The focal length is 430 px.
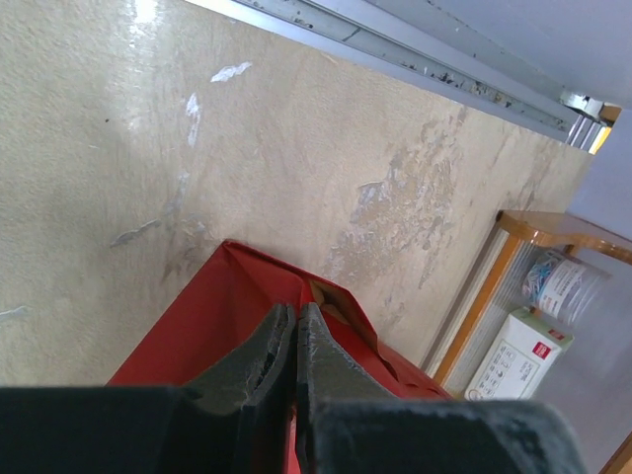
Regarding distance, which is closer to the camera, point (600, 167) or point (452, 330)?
point (452, 330)

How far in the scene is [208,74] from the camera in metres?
0.137

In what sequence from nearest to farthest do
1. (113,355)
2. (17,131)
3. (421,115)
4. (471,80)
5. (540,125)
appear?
1. (17,131)
2. (113,355)
3. (421,115)
4. (471,80)
5. (540,125)

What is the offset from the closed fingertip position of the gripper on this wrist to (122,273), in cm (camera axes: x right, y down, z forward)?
(-6.3, -1.3, 0.3)

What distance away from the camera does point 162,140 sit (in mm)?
138

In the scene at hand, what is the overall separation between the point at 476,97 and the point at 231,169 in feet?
0.617

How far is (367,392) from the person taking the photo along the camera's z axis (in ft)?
0.252

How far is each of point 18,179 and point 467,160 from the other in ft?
0.758

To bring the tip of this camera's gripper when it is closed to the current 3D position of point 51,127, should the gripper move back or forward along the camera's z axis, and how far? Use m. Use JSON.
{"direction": "back", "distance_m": 0.032}

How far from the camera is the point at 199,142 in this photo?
0.480 ft

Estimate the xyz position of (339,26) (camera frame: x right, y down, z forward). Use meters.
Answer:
(0.010, -0.095, 0.191)

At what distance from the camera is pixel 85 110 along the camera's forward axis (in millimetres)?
120

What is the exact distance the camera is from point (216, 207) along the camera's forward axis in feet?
0.537

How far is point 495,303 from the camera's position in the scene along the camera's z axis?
0.375 meters

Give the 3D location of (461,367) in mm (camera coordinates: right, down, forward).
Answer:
(142, 127, 410)

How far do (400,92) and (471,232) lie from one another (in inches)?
6.13

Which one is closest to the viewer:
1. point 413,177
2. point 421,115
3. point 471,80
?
point 421,115

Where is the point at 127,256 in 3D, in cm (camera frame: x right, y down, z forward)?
(-6.6, 0.7, 14.9)

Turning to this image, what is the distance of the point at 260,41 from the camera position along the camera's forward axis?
0.468 feet

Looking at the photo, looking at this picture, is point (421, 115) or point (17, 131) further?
point (421, 115)

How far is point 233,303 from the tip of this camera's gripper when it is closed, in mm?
34

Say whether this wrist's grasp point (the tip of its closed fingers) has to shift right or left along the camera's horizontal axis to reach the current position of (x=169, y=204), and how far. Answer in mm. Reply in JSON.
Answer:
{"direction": "left", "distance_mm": 46}

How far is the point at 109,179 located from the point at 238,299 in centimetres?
6.6

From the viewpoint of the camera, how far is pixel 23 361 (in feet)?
0.470

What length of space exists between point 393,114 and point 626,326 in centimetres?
38.5

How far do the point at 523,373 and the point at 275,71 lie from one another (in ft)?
1.245
